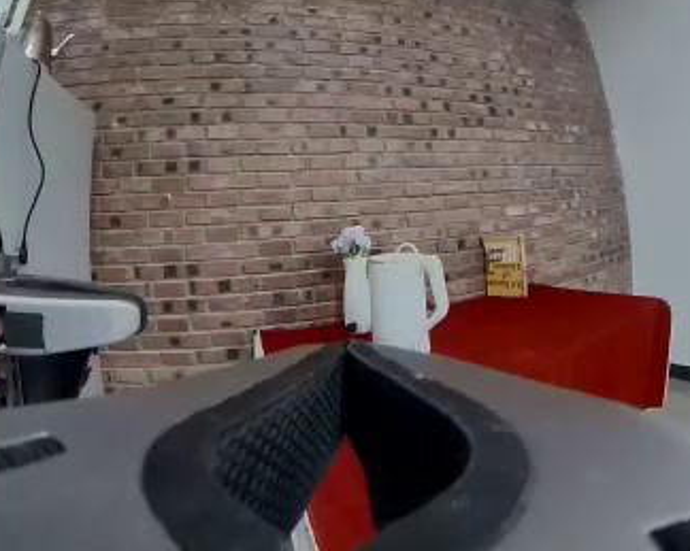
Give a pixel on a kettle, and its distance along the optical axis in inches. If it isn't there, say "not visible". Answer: (403, 301), 30.3 inches
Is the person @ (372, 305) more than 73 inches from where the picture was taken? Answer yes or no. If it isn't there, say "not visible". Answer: not visible
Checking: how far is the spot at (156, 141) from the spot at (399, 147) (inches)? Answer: approx. 35.4 inches
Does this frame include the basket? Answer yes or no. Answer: no
